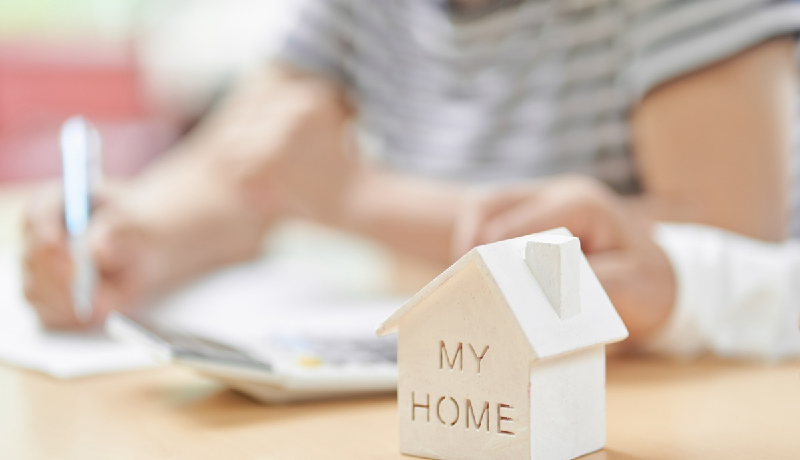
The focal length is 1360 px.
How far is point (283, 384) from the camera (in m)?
0.69
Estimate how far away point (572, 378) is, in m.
0.60
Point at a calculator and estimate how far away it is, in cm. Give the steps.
Position in the image: (273, 360)
Opposite edges: (108, 331), (396, 377)
Apparent size = sqrt((396 - 108)^2 + (377 - 331)^2) = 292 px
Actual size: about 15.1 cm
Distance = focal length * actual size / apparent size = 1360 * 15.1 / 292 = 70.3 cm
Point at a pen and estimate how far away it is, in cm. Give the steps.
Position in the image: (81, 205)
Opposite edges: (77, 116), (83, 321)
Apparent size = sqrt((83 - 77)^2 + (321 - 116)^2) = 205 px
Actual size: about 13.4 cm
Distance = focal length * actual size / apparent size = 1360 * 13.4 / 205 = 88.9 cm
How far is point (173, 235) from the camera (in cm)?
102.2
